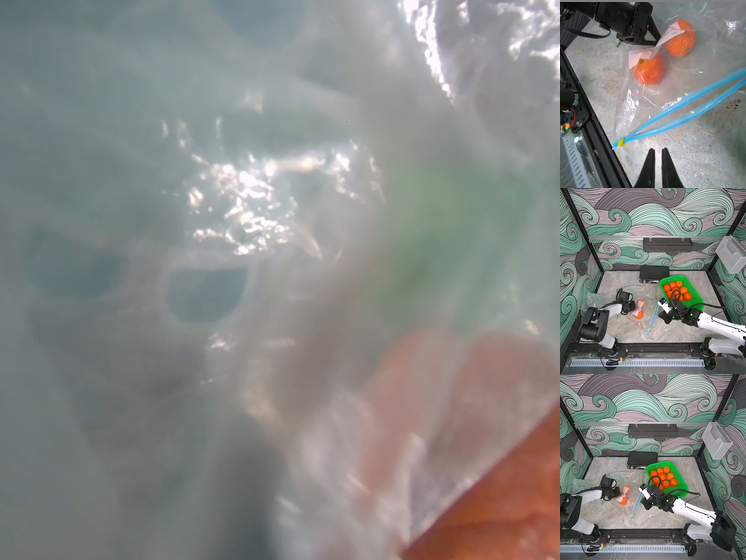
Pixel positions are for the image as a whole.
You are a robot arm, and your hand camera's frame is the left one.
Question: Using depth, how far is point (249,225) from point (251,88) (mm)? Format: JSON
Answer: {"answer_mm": 27}

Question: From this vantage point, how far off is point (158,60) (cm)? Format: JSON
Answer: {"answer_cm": 5.9}

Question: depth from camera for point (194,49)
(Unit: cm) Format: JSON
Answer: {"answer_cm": 6.0}

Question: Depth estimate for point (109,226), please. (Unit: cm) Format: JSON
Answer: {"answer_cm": 6.0}

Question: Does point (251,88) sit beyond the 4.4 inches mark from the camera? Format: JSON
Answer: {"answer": false}

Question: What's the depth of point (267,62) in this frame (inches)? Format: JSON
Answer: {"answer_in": 2.6}

